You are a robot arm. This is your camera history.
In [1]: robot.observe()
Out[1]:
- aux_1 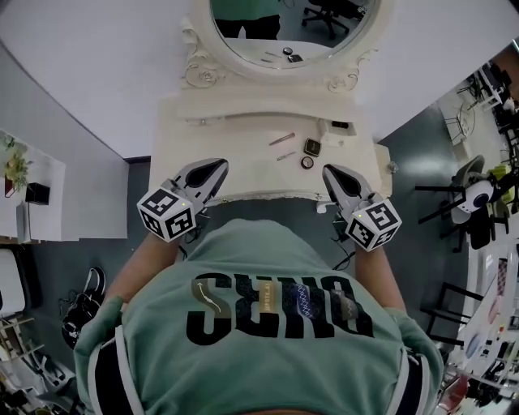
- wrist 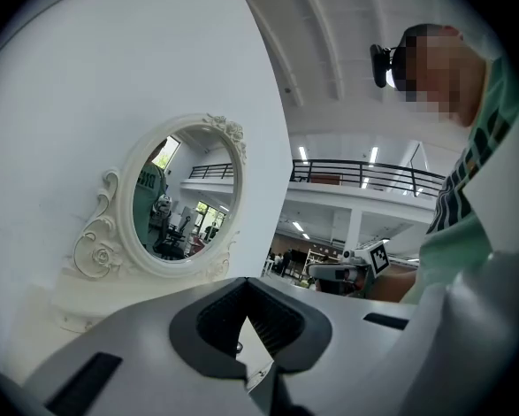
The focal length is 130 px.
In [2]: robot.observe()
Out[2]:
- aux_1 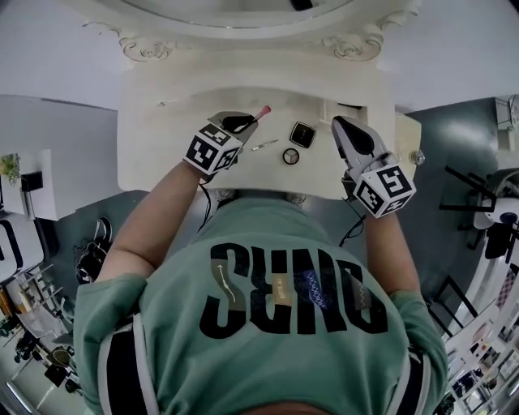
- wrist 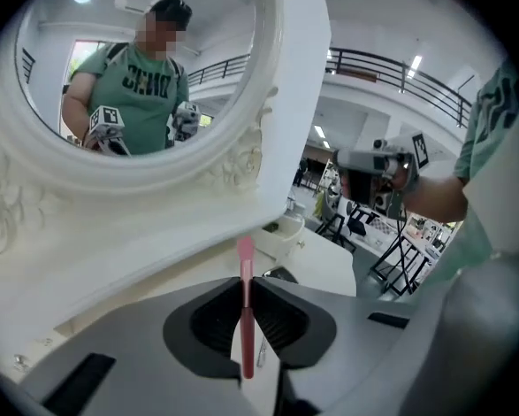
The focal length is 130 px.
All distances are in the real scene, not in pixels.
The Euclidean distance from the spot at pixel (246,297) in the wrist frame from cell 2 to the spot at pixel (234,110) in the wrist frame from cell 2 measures 0.3 m.
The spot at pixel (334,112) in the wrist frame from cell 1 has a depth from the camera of 3.8 m.
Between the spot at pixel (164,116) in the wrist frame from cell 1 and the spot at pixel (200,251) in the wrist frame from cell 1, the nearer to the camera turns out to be the spot at pixel (164,116) in the wrist frame from cell 1.
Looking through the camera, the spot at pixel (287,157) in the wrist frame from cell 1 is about 1.3 m away.
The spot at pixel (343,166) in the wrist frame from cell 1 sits 3.3 m from the camera.
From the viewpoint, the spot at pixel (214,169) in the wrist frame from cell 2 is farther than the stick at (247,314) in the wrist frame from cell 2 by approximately 0.2 m.
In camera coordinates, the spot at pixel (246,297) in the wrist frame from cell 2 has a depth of 0.1 m.
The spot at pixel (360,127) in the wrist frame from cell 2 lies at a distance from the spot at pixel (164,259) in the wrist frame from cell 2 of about 4.4 m.
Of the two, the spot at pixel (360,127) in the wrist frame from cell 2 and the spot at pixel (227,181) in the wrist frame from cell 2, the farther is the spot at pixel (360,127) in the wrist frame from cell 2.
